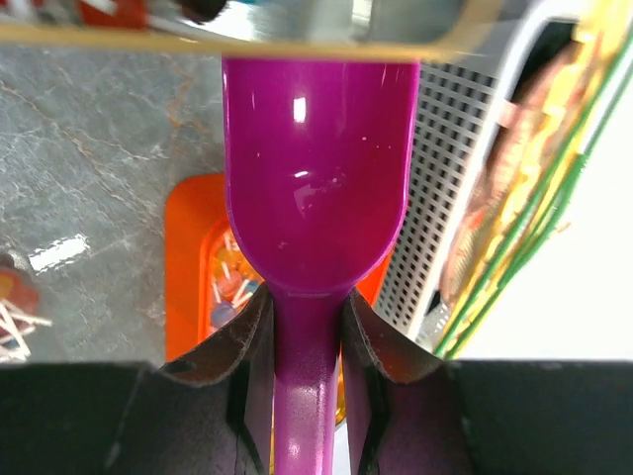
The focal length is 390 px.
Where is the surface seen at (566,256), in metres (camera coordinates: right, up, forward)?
(0.338, -0.025, 0.515)

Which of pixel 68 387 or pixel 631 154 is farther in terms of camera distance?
pixel 631 154

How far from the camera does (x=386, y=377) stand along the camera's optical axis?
6.2cm

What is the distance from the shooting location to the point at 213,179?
251mm

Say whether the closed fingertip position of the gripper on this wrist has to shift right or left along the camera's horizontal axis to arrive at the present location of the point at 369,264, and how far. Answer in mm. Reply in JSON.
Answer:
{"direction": "right", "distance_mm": 19}

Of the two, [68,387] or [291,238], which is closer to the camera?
[68,387]

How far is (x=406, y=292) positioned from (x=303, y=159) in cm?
27.5

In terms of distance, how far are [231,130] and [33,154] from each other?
13.4 centimetres

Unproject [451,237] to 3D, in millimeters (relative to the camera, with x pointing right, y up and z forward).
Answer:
(108, 1, 305)

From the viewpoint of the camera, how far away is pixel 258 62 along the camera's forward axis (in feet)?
0.350

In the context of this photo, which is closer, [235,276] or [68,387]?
[68,387]

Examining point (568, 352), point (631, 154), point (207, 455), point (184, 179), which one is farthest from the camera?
point (568, 352)

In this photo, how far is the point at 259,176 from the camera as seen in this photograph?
0.377ft

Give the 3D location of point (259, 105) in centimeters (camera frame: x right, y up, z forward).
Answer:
(-1.6, 3.8, 11.1)

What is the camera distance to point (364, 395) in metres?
0.073

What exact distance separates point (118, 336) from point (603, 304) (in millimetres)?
569

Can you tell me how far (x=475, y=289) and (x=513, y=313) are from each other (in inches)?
12.67

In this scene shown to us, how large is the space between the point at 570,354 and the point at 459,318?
0.334m

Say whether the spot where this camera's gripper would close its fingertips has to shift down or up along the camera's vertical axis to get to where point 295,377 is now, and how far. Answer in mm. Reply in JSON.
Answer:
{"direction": "down", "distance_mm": 24}

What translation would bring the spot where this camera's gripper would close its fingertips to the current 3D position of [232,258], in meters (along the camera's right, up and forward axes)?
(-0.060, 0.005, 0.145)

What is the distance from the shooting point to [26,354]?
0.752 feet

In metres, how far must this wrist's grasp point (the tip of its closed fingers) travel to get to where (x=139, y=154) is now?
0.139

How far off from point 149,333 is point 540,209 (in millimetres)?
373

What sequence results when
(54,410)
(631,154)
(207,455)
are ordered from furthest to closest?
(631,154), (207,455), (54,410)

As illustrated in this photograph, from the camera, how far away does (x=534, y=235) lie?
1.325 ft

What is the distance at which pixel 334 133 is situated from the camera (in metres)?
0.113

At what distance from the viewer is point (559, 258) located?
1.718 ft
